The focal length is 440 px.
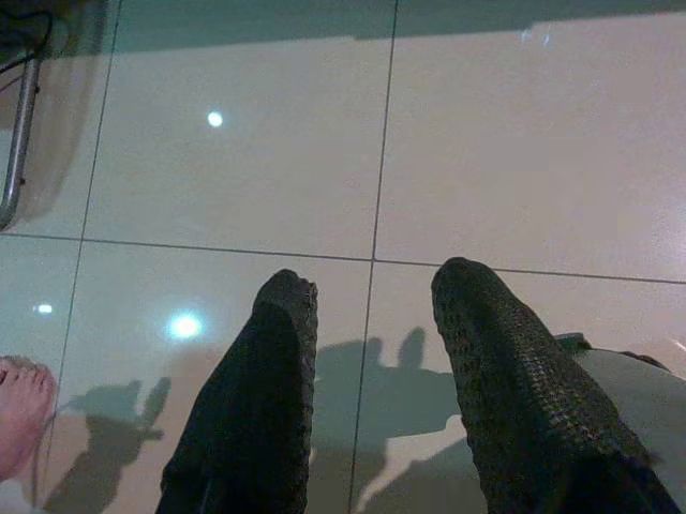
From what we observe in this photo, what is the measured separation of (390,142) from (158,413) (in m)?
0.59

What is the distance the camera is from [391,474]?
2.081 feet

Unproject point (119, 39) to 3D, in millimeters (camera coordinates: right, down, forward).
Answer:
(-438, -419, 837)

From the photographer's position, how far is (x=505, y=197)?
629mm

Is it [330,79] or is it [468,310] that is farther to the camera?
[330,79]

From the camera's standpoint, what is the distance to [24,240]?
0.84 m

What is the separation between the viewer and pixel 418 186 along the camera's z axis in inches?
26.22

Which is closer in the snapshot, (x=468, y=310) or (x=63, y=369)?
(x=468, y=310)

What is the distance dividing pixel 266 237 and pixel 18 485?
0.65m

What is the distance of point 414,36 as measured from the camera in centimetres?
68.9

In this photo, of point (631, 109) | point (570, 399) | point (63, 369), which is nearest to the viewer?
point (570, 399)

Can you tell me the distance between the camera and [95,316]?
786 millimetres

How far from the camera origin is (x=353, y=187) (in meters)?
0.69

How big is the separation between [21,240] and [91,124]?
0.26m

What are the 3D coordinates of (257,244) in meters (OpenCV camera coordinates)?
(-0.148, -0.019, 0.726)

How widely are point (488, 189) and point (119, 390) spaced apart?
701 mm

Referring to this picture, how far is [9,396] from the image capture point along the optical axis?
0.72 meters

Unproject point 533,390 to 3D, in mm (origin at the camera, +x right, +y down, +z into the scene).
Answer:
(26, 19, 61)

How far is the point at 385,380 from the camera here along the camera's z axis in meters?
0.65

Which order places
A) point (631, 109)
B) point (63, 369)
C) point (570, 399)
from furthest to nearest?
point (63, 369) → point (631, 109) → point (570, 399)

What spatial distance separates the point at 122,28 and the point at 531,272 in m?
0.86

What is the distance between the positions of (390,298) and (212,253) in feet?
1.02
